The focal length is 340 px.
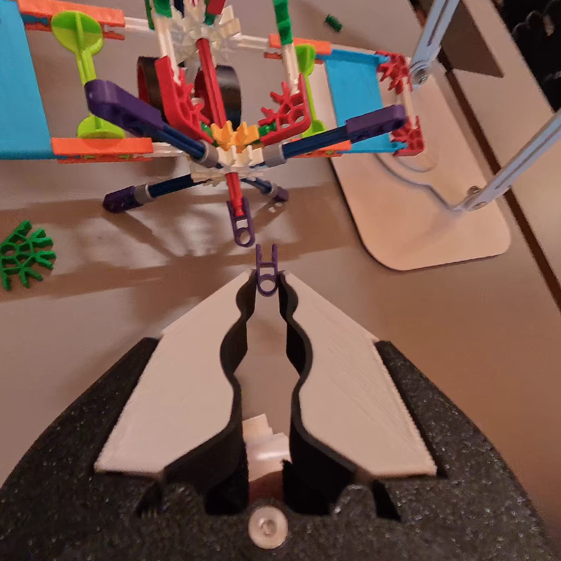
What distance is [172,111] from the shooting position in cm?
13.2

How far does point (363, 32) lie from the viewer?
14.70 inches

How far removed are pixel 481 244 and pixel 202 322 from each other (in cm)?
28.8

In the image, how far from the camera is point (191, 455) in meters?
0.062

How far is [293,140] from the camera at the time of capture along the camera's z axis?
6.74 inches

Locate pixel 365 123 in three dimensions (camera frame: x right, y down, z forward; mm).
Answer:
(34, -62, 145)

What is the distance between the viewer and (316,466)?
0.069 m

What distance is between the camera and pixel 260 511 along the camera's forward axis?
0.052 meters

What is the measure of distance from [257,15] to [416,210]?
0.220 metres

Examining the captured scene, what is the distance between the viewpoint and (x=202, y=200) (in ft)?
0.733

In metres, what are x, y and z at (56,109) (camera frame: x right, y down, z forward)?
(-0.135, -0.101, 0.212)

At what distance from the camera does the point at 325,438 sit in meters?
0.066

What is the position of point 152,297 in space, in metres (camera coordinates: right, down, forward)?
(-0.071, 0.011, 0.186)

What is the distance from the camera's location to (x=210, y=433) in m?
0.066

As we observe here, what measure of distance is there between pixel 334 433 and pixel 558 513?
272mm

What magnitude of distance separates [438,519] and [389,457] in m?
0.012

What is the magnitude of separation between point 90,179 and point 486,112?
415mm
